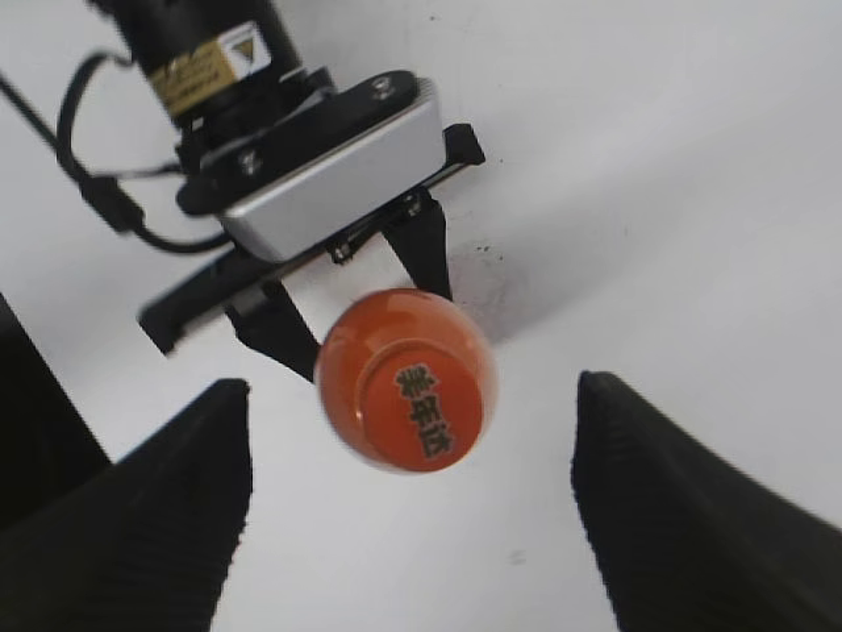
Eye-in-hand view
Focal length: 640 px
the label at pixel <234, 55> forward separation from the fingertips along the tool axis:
6.2 inches.
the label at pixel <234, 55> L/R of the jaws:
Left.
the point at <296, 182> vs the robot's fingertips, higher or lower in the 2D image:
Higher.
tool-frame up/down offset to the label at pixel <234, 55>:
Up: 2.1 inches.
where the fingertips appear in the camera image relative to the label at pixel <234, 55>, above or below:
Below.
